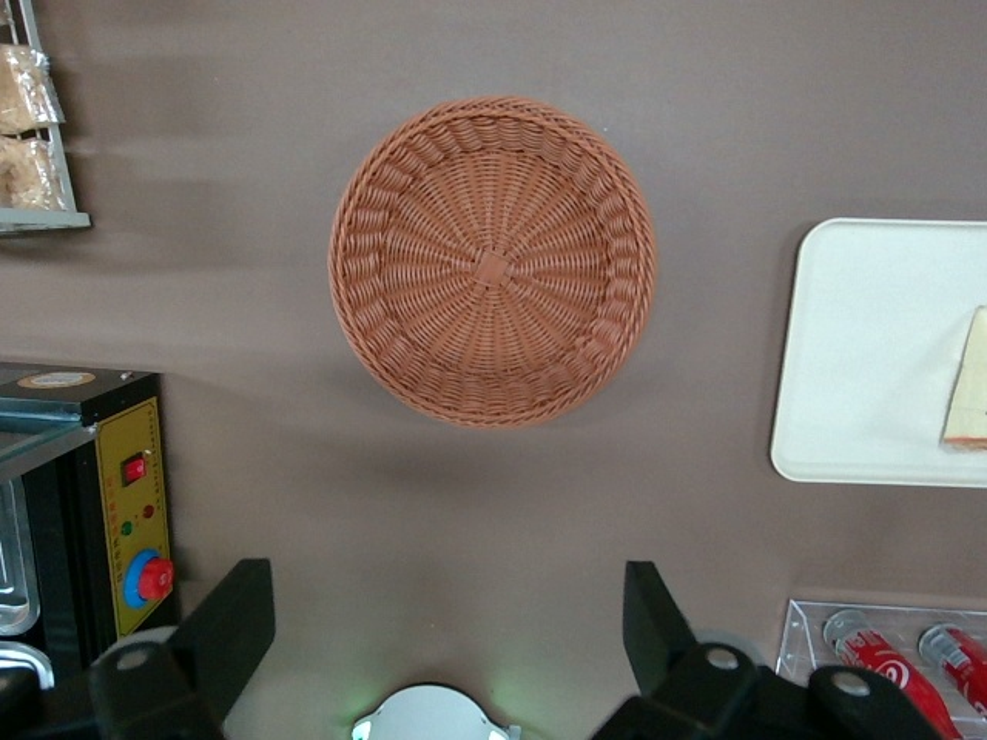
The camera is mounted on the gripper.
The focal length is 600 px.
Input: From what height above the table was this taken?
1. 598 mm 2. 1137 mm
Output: 1
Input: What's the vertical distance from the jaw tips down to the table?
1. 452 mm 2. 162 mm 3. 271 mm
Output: 1
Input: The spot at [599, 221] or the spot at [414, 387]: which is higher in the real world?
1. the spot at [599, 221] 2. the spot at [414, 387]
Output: 2
